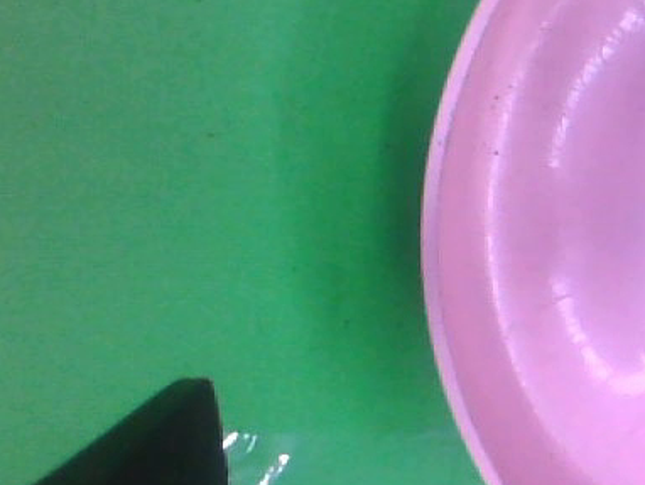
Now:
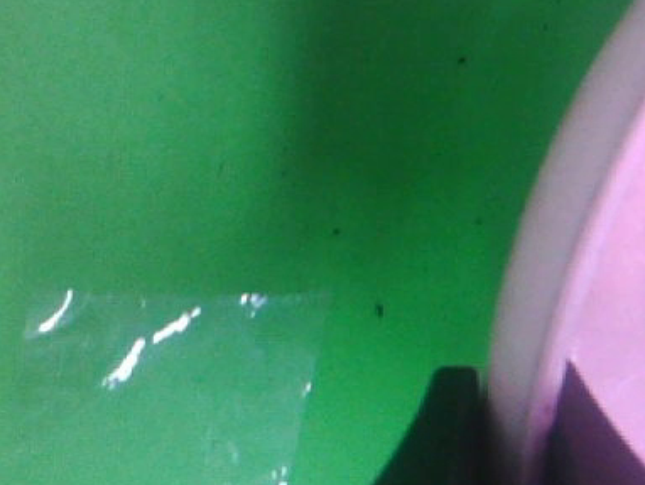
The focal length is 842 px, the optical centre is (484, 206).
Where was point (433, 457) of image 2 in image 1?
on the gripper
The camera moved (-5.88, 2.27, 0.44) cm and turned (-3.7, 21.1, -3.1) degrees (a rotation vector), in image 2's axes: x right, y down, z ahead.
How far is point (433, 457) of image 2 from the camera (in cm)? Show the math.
Same point in image 1: it moves with the camera, so can't triangulate
Depth by eye ~ 8.8 cm
